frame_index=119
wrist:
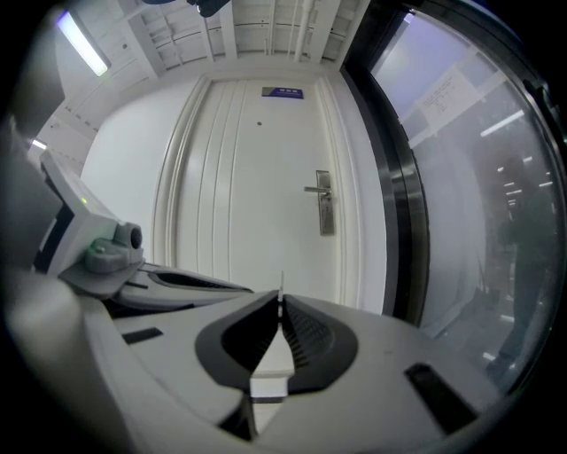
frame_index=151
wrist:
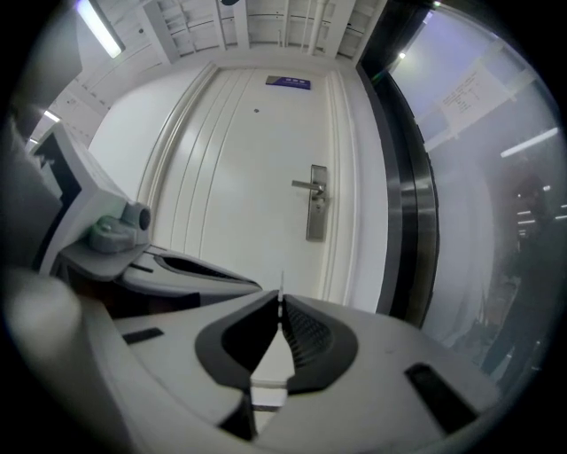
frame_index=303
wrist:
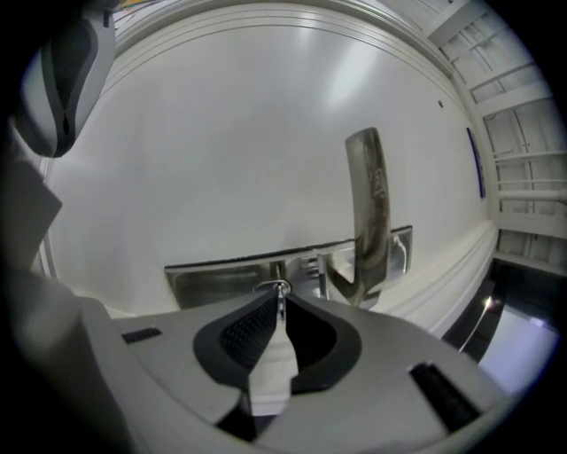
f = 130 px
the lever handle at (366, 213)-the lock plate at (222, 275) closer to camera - the lever handle
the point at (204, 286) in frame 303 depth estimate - 11.7 centimeters
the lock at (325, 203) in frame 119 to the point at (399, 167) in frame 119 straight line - 51.6 centimeters
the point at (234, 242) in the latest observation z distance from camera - 12.6 centimeters
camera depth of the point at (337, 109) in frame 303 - 12.1 centimeters
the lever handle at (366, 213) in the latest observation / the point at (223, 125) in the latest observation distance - 15.3 centimeters
